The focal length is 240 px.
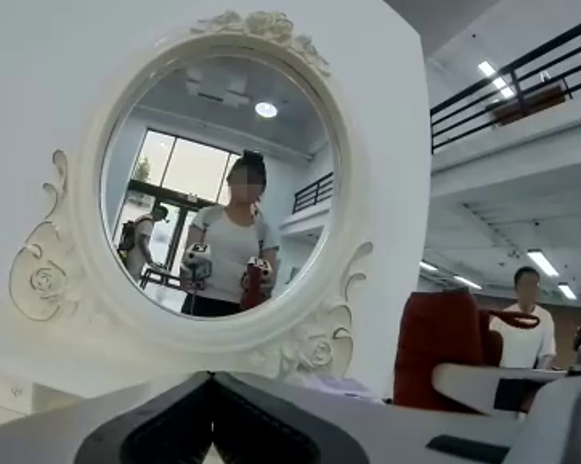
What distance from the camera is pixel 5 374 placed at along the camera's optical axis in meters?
0.138

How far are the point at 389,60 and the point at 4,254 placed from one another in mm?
1029

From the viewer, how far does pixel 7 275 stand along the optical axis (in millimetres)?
220

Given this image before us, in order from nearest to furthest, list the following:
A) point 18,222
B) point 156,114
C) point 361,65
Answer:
point 18,222, point 156,114, point 361,65

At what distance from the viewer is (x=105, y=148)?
326 millimetres

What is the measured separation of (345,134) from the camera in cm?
49.2

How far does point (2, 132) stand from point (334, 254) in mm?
688

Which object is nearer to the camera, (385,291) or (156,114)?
(156,114)

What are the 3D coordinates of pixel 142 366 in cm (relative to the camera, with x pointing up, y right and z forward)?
(-22.4, -23.0, 30.8)

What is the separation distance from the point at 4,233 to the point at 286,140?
22.29 inches

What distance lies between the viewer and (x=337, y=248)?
0.456 meters

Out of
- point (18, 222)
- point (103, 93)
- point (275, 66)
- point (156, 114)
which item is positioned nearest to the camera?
point (18, 222)

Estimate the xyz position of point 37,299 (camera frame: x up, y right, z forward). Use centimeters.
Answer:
(-10.5, -39.6, 24.0)

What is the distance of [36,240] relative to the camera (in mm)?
252

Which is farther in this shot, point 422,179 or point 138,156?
point 422,179

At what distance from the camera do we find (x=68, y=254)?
0.274 metres

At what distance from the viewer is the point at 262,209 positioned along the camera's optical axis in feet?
1.494

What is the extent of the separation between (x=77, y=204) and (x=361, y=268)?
0.520 m

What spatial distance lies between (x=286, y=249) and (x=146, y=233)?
25.2 centimetres

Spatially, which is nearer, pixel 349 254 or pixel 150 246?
pixel 150 246

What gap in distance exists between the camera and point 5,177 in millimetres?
235

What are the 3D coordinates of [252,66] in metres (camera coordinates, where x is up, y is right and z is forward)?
(0.360, -0.060, 0.481)

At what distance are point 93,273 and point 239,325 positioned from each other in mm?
258
